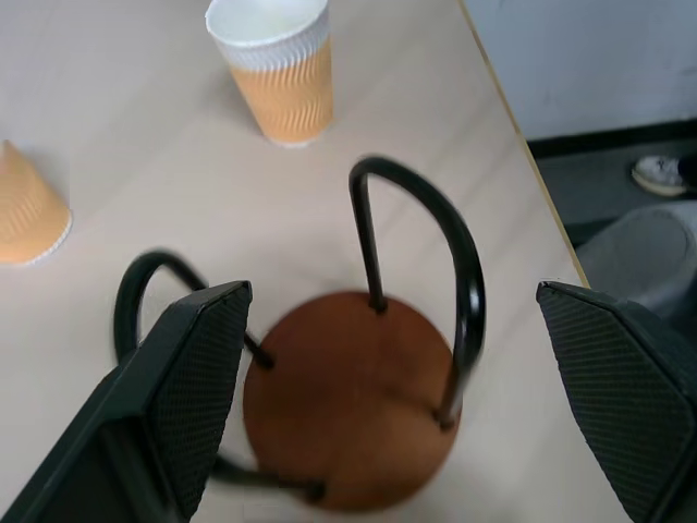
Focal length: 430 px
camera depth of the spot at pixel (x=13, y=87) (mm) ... 386
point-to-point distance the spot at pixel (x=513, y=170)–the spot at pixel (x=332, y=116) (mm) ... 131
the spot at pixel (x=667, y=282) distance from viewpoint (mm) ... 347
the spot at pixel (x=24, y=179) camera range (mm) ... 250
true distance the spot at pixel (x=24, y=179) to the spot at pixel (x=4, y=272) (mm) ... 77
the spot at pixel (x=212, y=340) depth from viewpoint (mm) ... 80
